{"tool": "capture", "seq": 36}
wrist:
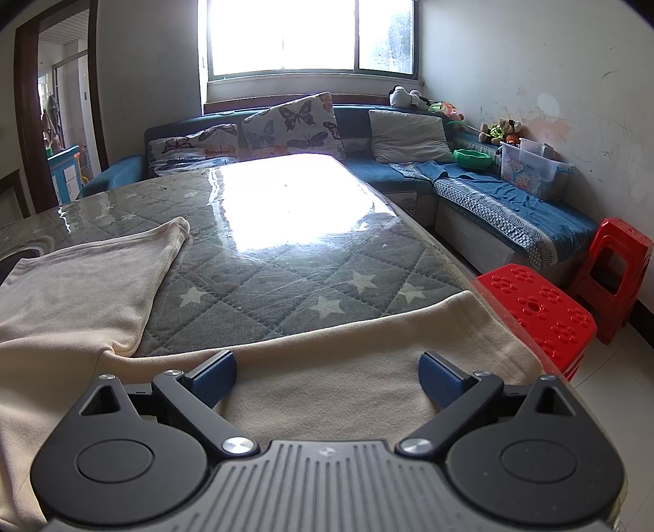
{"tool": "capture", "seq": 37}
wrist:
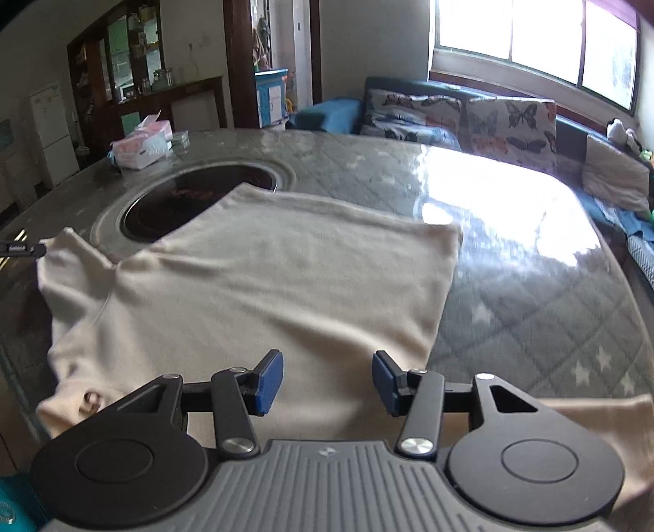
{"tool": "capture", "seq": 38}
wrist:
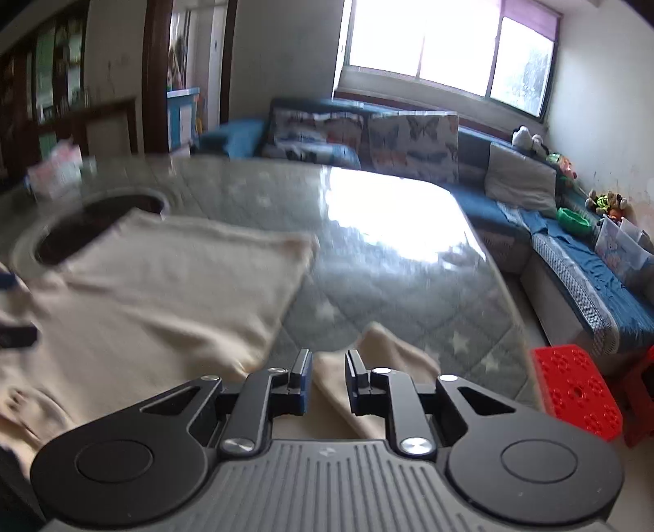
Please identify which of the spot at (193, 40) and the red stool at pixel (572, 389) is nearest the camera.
The red stool at pixel (572, 389), it seems.
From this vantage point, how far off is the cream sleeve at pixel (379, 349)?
Roughly 20 cm from the viewpoint.
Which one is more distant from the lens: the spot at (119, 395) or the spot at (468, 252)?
It's the spot at (468, 252).
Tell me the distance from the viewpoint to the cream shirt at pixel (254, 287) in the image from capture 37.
Estimated at 24 cm.
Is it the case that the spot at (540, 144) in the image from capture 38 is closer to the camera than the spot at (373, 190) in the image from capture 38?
no
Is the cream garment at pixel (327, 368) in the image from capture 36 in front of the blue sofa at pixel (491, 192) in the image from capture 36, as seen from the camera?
yes
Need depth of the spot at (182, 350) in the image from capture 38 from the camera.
21 cm.
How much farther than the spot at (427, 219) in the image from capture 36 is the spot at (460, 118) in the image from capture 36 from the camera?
Estimated 38 cm.
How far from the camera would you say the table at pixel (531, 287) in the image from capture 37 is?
Maybe 24 cm.
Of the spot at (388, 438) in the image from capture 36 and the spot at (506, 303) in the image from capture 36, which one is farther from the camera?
The spot at (506, 303) in the image from capture 36 is more distant.
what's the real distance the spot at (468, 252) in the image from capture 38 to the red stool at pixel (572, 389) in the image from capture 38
I'd say 42 cm.
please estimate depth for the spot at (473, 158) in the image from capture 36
I'd say 165 cm.
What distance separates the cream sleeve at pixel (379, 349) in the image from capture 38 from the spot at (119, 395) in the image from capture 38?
~19 cm
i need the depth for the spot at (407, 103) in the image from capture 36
It's 194 cm away.
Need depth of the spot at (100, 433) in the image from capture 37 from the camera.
The camera is 5 cm from the spot at (100, 433) in the image from capture 37.
